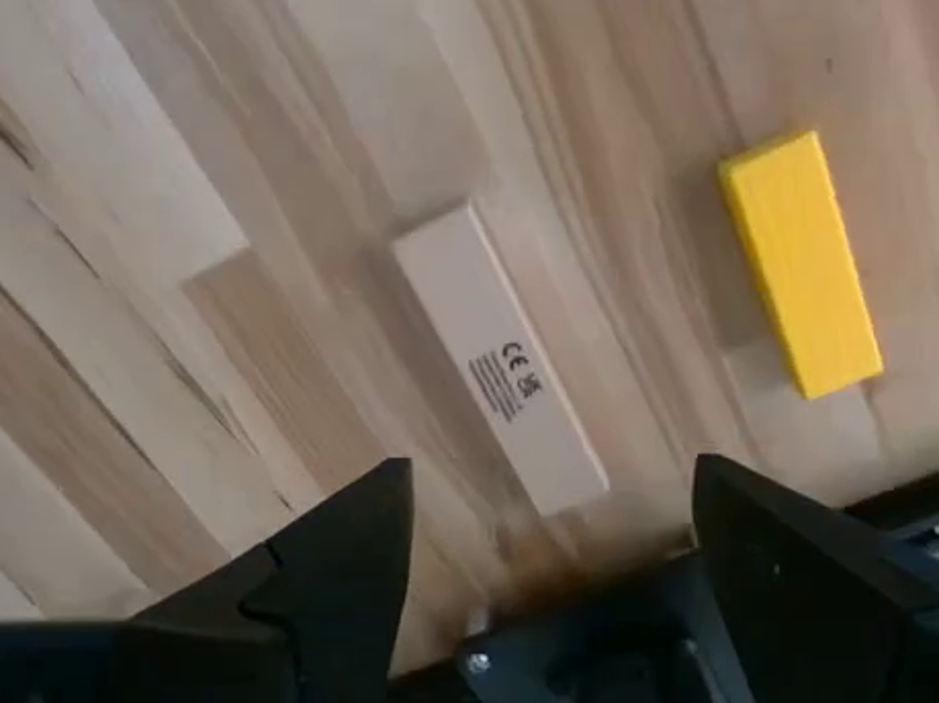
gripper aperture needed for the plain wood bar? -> about 3.1 cm
